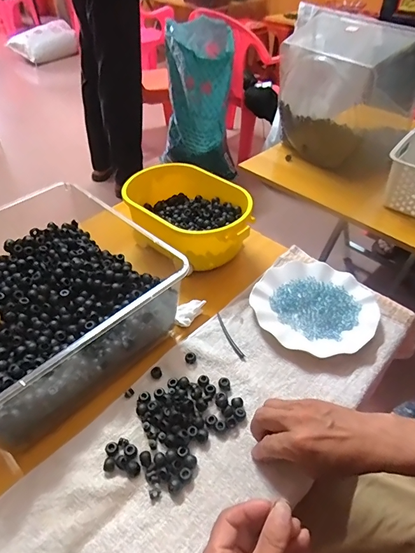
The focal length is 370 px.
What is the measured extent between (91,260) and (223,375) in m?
0.26

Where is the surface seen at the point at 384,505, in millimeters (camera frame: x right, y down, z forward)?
(213, 274, 450)

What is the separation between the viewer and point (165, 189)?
2.427ft

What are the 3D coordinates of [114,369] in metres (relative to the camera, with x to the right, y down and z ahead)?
(-0.132, 0.132, 0.530)

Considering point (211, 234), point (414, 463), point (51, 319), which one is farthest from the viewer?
point (211, 234)

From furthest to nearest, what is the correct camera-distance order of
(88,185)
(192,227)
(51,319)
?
(88,185), (192,227), (51,319)

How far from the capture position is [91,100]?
1.54m

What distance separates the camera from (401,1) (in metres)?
1.50

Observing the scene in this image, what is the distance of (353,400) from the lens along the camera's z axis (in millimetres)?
489

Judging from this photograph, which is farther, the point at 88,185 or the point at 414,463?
the point at 88,185

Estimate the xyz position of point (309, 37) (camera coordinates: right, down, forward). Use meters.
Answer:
(0.251, -0.588, 0.922)

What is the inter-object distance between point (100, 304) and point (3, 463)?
22.4cm

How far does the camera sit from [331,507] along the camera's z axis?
46.9 centimetres

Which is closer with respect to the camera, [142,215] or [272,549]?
[272,549]

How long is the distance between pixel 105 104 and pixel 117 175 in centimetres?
31.2

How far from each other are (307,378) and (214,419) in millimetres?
139

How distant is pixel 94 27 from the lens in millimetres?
1294

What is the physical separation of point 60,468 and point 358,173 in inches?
31.91

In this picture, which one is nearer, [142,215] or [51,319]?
[51,319]

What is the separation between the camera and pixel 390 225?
76.2 centimetres

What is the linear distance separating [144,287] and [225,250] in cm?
15.1

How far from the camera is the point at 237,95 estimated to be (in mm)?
1732

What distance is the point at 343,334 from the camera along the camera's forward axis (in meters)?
0.55
